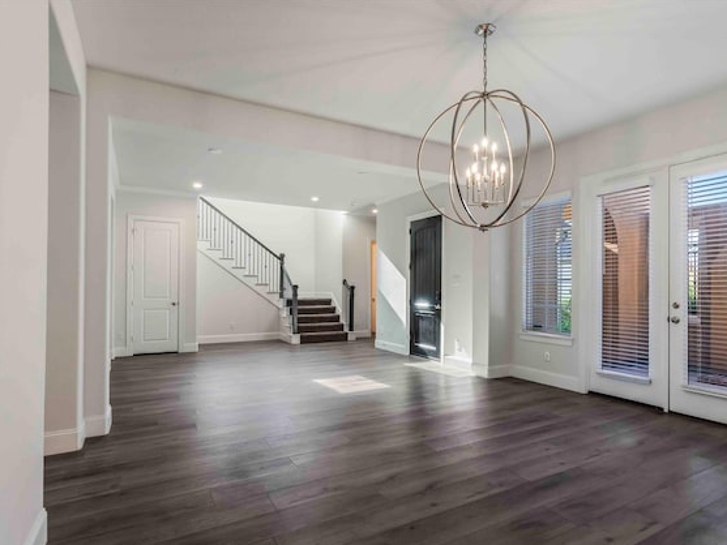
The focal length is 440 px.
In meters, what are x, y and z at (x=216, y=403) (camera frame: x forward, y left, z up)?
(4.53, 1.49, -1.33)

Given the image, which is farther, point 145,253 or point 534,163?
point 145,253

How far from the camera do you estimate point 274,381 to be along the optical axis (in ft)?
18.3

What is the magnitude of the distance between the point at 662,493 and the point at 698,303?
6.93 feet

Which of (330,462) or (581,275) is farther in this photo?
(581,275)

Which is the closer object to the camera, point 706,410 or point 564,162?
point 706,410

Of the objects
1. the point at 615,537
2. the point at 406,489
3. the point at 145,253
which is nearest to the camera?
the point at 615,537

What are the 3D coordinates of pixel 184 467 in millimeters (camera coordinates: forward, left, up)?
(2960, 1177, -1290)

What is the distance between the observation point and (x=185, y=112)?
3955mm

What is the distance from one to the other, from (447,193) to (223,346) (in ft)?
17.4

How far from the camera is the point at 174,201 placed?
26.0 feet

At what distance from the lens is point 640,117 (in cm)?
430

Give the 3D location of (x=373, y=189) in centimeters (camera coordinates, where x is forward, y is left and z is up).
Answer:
(750, -19, 141)

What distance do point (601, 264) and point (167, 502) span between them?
4.52m

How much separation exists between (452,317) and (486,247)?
1297mm

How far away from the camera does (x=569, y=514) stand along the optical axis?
2275mm

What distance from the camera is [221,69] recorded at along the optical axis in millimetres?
3568

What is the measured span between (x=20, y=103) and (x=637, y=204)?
486cm

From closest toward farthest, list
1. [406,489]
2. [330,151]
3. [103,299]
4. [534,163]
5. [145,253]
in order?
1. [406,489]
2. [103,299]
3. [330,151]
4. [534,163]
5. [145,253]

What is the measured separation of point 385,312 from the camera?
828cm

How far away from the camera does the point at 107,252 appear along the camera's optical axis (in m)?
3.66

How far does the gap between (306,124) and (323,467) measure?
3.20 meters

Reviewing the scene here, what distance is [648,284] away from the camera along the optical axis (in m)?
4.23
